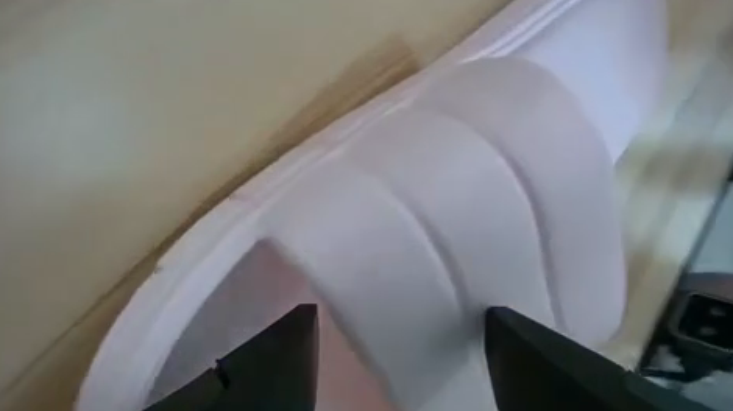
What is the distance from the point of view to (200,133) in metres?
0.117

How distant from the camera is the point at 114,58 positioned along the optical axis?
4.04 inches

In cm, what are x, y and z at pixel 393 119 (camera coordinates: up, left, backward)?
(2.0, -0.6, -11.9)

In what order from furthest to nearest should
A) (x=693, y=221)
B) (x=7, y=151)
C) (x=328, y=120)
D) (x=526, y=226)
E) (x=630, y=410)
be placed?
(x=693, y=221), (x=328, y=120), (x=526, y=226), (x=7, y=151), (x=630, y=410)

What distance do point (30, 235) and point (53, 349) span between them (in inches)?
0.93

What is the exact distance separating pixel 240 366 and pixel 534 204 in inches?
2.97

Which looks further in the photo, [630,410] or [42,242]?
[42,242]

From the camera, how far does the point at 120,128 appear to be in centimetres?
10.5

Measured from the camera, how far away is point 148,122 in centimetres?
10.8

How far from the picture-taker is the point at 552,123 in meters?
0.120

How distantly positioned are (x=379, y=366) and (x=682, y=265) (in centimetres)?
36.4

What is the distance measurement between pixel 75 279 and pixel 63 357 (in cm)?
1.6

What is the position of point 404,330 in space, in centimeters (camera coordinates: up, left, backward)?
(-2.6, -0.8, -10.2)

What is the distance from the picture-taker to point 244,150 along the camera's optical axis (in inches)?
4.97

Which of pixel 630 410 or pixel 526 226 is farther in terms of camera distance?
pixel 526 226

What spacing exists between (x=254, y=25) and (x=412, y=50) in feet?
0.201

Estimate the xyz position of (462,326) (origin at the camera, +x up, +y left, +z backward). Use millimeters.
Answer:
(-27, -21, -110)

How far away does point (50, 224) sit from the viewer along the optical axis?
9.6 centimetres

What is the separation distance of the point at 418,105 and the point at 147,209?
0.067 m

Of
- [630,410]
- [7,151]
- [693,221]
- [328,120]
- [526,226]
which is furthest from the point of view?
[693,221]

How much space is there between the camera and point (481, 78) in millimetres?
127

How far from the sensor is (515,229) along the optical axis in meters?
0.114

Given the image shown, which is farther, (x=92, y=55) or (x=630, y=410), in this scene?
(x=92, y=55)
